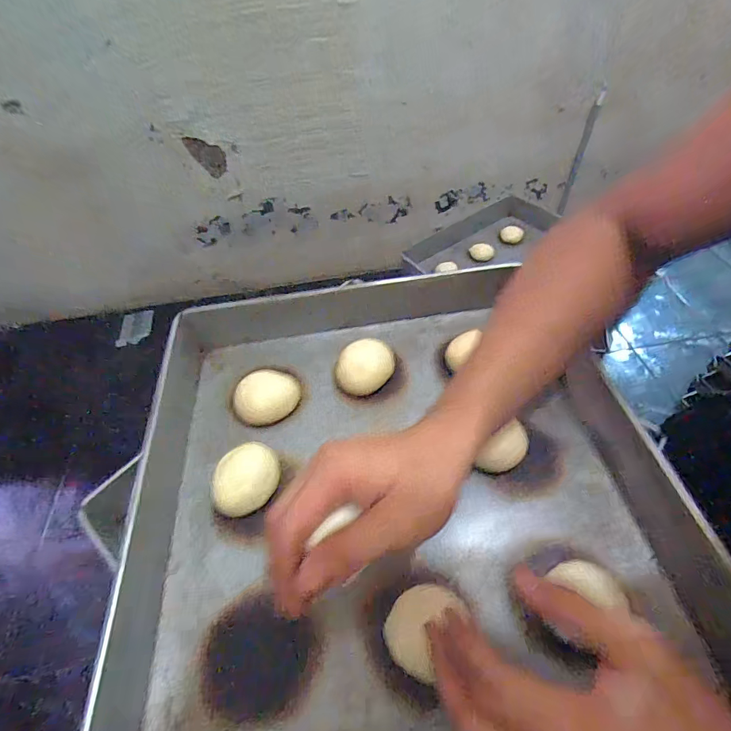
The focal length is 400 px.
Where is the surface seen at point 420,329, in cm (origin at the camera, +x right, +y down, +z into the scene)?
(6.8, -4.4, 49.3)

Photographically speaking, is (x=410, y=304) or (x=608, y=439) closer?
(x=608, y=439)

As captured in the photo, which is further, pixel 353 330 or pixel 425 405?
pixel 353 330

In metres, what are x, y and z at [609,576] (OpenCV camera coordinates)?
(0.182, 0.157, 0.298)

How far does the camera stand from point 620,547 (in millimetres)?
320

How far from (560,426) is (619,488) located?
7.2cm

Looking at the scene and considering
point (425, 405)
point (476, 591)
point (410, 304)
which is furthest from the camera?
point (410, 304)

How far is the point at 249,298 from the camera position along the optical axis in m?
0.452

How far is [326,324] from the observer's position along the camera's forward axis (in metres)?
0.489

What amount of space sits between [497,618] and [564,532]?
0.090 metres

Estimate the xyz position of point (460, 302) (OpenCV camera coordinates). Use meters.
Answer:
(0.118, -0.078, 0.496)

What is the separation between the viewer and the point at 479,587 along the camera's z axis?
31.7 cm

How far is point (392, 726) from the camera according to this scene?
0.862 ft

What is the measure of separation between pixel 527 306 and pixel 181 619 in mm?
363

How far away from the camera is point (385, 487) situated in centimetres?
22.7

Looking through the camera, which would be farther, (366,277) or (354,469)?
(366,277)

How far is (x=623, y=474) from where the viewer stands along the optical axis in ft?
1.187

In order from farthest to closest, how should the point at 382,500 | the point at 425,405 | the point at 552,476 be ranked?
the point at 425,405
the point at 552,476
the point at 382,500

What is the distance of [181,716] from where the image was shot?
10.73 inches

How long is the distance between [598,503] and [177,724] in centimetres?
36.2

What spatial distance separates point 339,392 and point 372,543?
23.1 cm

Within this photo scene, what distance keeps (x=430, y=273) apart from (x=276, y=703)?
409 millimetres

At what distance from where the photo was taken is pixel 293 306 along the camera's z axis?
46.7 cm
